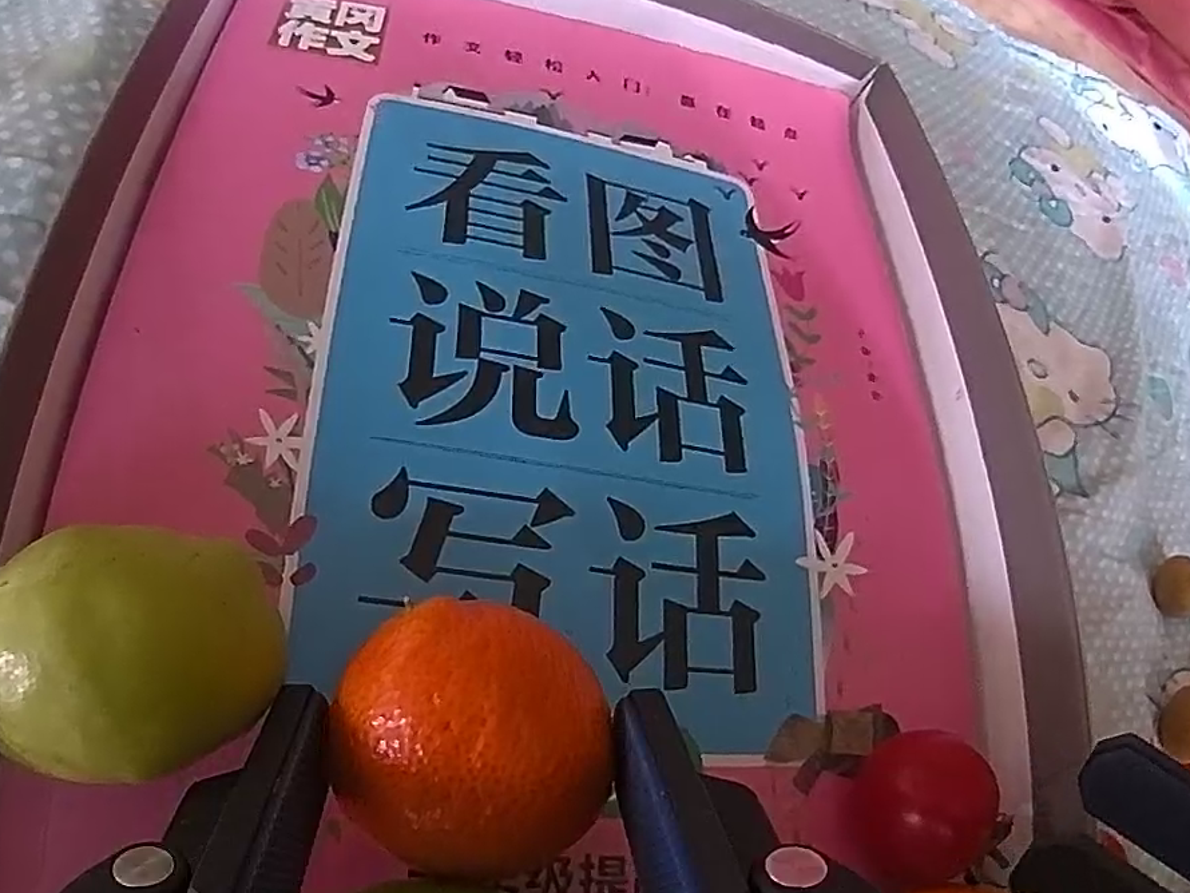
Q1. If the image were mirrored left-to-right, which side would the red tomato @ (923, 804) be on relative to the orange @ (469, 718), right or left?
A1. Left

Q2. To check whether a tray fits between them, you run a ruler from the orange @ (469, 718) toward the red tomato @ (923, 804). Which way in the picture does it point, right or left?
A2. Right

